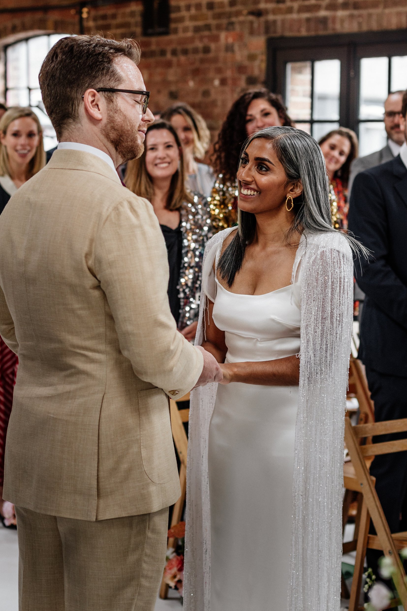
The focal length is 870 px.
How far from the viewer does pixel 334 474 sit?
2268mm

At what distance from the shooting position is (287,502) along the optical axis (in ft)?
7.44

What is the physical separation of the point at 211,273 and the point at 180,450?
93 centimetres

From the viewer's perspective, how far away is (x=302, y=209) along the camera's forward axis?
2317 mm

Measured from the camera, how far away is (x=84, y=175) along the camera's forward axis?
1.75 metres

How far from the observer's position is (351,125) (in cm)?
764

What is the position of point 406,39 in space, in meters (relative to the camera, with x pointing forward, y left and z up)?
(7.16, -1.69, 2.22)

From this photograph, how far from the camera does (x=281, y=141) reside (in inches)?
90.0

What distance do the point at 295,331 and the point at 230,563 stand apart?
2.07 feet

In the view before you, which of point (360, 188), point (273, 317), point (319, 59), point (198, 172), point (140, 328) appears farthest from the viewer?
point (319, 59)

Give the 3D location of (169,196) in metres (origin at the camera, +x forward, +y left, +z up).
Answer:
(4.04, 0.16, 0.51)

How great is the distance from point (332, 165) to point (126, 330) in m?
4.36

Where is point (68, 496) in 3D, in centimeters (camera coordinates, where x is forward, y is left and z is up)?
(181, 28, -39)

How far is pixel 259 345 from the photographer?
2.29m

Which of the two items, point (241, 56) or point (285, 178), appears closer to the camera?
point (285, 178)

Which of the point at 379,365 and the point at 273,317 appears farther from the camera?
the point at 379,365

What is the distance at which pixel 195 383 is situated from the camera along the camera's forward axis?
6.23 ft

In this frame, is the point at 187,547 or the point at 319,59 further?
the point at 319,59

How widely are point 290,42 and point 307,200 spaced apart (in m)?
5.89

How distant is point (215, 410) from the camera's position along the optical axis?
239 centimetres

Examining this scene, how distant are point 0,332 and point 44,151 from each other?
90.6 inches

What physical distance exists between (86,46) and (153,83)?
7055 millimetres

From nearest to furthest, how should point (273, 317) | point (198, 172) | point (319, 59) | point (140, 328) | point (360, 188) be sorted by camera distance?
point (140, 328), point (273, 317), point (360, 188), point (198, 172), point (319, 59)
